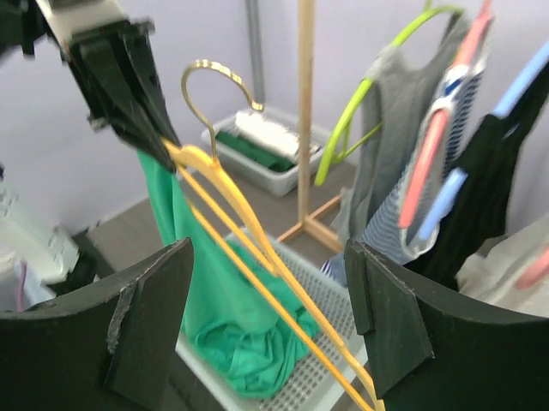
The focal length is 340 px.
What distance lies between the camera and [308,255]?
2.565 ft

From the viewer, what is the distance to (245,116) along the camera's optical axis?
1.049 meters

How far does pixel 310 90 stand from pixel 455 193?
39.1 centimetres

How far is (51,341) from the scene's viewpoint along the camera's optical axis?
5.7cm

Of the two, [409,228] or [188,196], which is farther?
[188,196]

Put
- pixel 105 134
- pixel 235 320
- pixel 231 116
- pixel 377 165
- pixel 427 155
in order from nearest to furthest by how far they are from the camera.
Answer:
1. pixel 427 155
2. pixel 377 165
3. pixel 235 320
4. pixel 105 134
5. pixel 231 116

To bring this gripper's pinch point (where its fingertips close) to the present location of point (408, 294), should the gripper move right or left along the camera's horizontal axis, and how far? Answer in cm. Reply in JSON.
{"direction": "right", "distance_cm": 3.6}

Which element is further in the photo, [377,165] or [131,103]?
[377,165]

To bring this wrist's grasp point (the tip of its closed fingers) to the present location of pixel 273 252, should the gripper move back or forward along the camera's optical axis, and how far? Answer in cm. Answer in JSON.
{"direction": "forward", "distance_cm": 10.8}

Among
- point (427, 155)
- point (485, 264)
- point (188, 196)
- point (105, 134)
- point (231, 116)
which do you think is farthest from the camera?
point (231, 116)

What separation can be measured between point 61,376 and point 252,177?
90.7 centimetres

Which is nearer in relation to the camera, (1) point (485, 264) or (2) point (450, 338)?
(2) point (450, 338)

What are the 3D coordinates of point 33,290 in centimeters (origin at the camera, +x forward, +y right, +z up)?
(74.0, -53.9, -19.1)

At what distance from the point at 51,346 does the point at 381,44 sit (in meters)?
0.876

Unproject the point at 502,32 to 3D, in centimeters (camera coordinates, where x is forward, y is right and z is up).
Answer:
(60.5, 41.2, 31.6)

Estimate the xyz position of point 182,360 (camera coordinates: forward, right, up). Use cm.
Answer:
(62.4, -17.5, -29.2)

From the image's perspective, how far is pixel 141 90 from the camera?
301 millimetres

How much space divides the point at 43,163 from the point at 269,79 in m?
0.700

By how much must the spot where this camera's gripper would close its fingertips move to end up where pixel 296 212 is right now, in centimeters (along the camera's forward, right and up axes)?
(73.9, 5.7, -0.2)

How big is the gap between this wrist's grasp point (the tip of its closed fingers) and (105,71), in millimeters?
229

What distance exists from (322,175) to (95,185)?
2.535 feet

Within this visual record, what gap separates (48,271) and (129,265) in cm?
23.0

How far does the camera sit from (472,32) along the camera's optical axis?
1.086 feet

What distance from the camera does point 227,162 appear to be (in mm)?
1016

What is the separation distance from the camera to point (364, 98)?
1.235 ft

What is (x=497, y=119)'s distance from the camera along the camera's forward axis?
274 millimetres

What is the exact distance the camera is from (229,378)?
536 mm
